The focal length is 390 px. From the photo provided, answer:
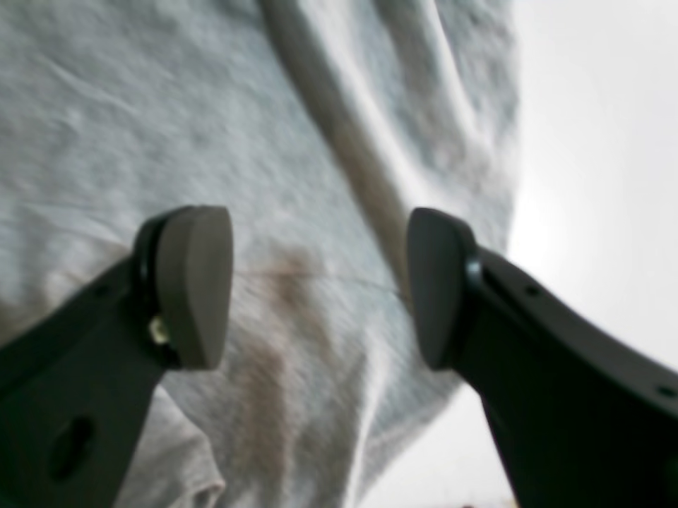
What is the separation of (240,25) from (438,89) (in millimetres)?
90

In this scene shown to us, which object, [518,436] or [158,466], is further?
[158,466]

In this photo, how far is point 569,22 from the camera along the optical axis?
0.187 m

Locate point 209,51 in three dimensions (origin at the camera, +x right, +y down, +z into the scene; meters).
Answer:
(-0.055, -0.086, 0.161)

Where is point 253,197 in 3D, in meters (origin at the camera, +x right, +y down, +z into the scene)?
(-0.036, -0.024, 0.161)

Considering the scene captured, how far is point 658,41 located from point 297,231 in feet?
0.653

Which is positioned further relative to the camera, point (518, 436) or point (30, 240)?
point (30, 240)

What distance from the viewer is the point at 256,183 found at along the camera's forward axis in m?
0.161

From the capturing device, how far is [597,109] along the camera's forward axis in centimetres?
18.9

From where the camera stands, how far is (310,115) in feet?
0.549

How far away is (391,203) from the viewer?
0.163m

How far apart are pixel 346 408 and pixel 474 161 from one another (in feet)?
0.387

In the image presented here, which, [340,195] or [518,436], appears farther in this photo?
[340,195]

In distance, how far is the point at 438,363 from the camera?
9.5 cm

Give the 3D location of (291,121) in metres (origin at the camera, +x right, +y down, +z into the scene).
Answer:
(-0.021, -0.057, 0.166)

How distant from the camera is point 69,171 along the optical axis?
0.491ft

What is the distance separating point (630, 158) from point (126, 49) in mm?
233

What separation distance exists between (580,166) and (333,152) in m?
0.117

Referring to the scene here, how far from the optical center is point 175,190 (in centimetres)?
15.6

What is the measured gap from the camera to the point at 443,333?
0.091 meters

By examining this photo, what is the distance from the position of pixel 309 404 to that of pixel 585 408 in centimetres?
11.6
